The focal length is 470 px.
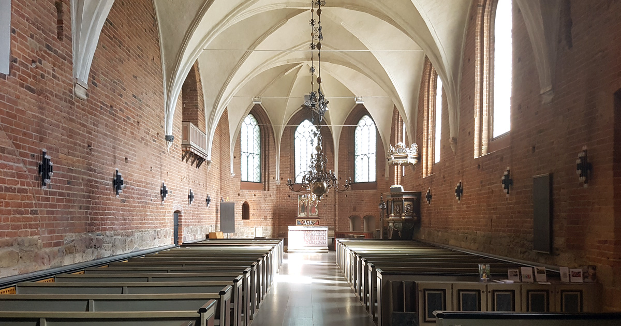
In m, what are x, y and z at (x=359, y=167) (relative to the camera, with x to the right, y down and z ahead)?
(2.46, 0.25, 23.64)

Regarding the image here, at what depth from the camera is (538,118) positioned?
747cm

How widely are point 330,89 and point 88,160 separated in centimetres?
1494

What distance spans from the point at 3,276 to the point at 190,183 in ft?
32.2

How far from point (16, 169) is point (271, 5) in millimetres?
9009

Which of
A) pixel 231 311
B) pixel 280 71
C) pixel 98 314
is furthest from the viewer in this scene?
pixel 280 71

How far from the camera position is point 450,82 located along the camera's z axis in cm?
1159

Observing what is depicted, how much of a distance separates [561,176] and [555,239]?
93 centimetres

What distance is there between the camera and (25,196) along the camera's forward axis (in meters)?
5.84

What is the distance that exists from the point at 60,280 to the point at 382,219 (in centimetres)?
1628

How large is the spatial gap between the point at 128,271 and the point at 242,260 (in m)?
1.95

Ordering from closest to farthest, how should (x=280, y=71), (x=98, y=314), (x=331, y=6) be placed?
(x=98, y=314) < (x=331, y=6) < (x=280, y=71)

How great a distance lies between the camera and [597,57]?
587 cm

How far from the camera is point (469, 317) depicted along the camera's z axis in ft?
10.4

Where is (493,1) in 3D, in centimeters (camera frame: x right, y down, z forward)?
(378, -334, 980)

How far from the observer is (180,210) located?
45.4 ft

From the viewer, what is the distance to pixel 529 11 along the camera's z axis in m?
7.30

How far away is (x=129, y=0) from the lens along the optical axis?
31.3 ft

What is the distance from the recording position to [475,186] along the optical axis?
1024 cm

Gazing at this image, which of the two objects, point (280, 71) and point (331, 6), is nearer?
point (331, 6)

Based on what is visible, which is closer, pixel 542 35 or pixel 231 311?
pixel 231 311

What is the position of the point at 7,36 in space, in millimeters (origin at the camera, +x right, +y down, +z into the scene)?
(-3544, -1474, 5547)
